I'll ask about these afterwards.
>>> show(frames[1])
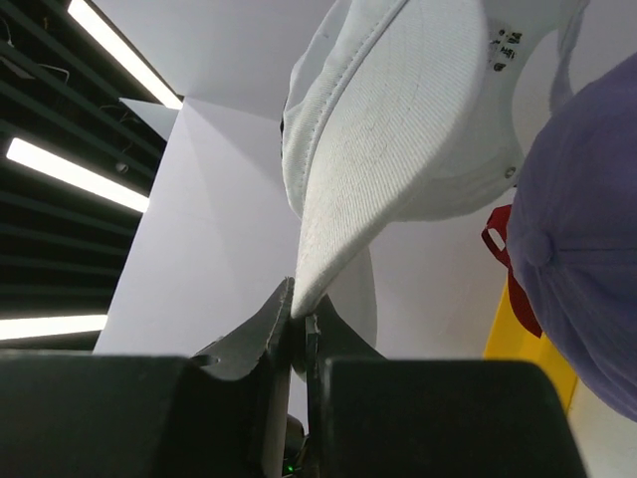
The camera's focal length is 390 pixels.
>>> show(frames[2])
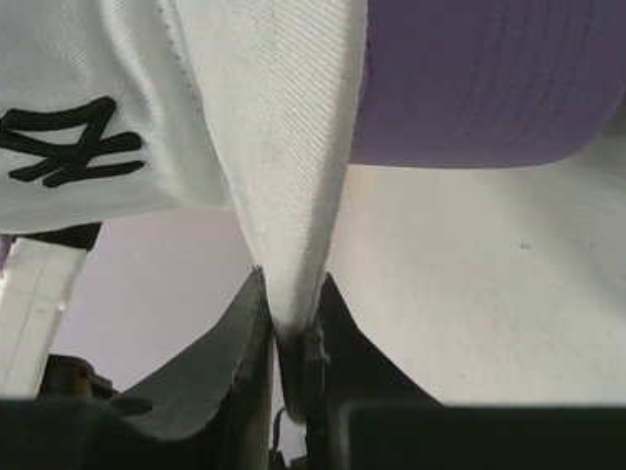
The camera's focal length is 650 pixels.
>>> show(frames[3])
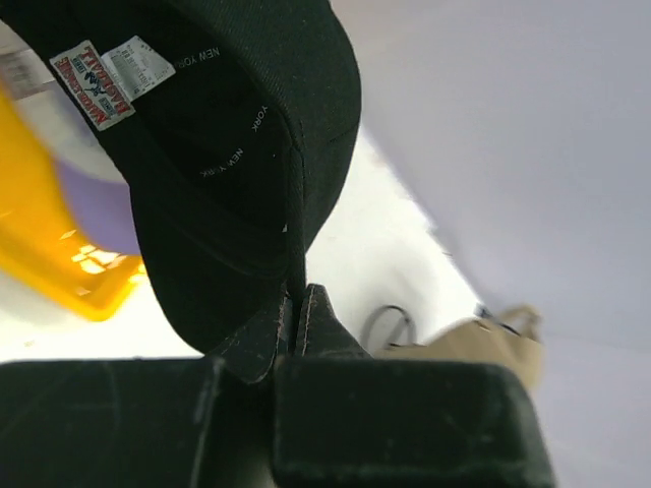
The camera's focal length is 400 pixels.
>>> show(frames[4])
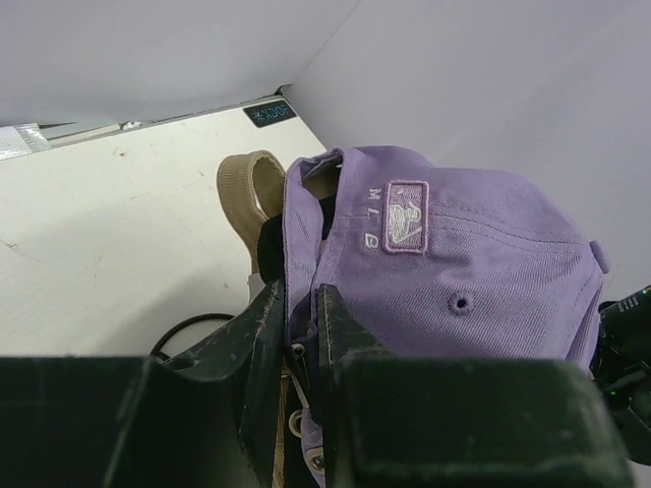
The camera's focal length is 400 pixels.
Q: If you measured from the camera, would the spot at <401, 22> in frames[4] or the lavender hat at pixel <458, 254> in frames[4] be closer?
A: the lavender hat at pixel <458, 254> in frames[4]
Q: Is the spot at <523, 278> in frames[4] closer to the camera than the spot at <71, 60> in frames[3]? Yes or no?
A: yes
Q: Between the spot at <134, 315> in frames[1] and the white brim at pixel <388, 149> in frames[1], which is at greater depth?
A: the spot at <134, 315> in frames[1]
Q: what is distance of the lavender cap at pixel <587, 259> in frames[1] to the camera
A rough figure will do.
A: approximately 0.14 m
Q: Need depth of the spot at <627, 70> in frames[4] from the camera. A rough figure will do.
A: approximately 0.47 m
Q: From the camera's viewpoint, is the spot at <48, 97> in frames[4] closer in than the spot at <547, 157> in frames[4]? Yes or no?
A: yes
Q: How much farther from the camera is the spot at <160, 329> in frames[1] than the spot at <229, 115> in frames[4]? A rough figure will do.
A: 0.48 m
